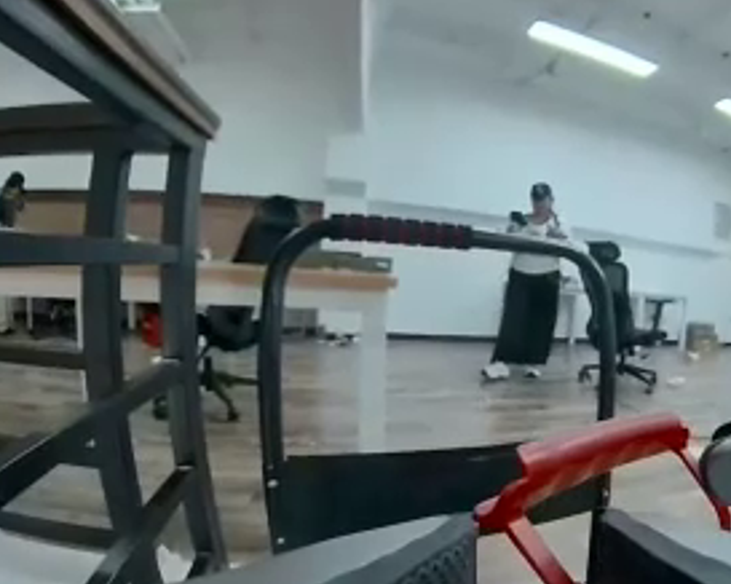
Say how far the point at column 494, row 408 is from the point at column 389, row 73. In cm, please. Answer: 369.7 cm
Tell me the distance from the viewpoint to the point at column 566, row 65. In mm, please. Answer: 3903 mm
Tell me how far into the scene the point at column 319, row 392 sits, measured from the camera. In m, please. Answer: 2.590 m
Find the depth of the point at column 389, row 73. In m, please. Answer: 4.284 m
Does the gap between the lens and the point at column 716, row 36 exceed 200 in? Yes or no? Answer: no
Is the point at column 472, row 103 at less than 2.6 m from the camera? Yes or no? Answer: no
